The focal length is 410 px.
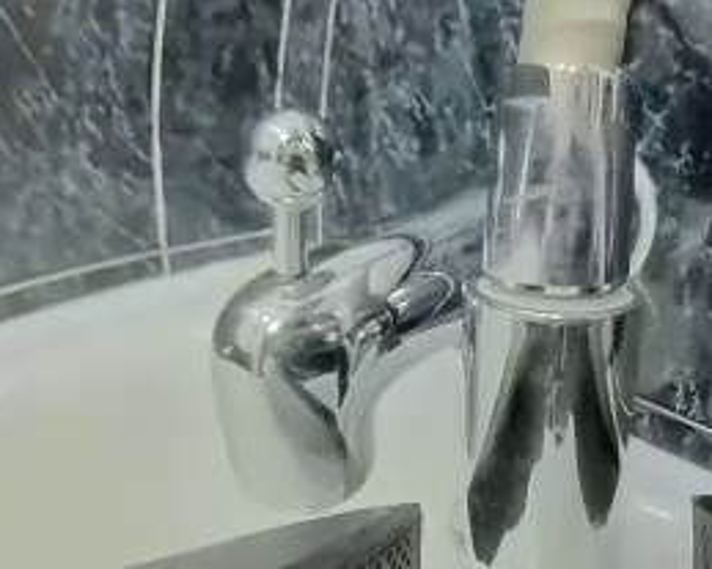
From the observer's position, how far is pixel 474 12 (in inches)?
7.75

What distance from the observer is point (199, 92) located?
35.2 cm

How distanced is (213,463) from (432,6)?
0.281 meters

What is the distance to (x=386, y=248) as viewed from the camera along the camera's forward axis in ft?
0.348

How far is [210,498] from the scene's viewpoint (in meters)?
0.219

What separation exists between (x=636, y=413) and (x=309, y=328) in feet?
0.534

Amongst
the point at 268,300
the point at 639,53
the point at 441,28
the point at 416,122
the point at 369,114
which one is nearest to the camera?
the point at 268,300

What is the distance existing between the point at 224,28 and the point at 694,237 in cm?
38.0

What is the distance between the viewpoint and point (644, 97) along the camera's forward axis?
5.19 inches

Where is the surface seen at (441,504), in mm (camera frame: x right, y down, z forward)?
(39, 121, 213)

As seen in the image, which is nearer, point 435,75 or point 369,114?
point 435,75

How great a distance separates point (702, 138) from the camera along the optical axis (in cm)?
11.5

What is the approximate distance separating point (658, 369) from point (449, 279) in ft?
0.394

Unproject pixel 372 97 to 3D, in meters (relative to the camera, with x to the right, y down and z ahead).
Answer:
(0.005, -0.124, 0.277)

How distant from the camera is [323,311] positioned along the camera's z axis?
9.7 centimetres

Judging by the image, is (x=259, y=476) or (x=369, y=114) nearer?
(x=259, y=476)

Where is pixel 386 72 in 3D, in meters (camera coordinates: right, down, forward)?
(0.012, -0.136, 0.262)

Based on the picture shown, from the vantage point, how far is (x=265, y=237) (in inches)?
17.01

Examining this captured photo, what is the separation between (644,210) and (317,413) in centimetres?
14.3

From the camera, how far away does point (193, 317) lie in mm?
343

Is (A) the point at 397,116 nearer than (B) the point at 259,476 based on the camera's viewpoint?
No

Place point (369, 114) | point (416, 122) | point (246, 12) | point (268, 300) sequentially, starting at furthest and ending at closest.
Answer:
point (246, 12) > point (369, 114) > point (416, 122) > point (268, 300)

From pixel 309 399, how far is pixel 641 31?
0.179 m
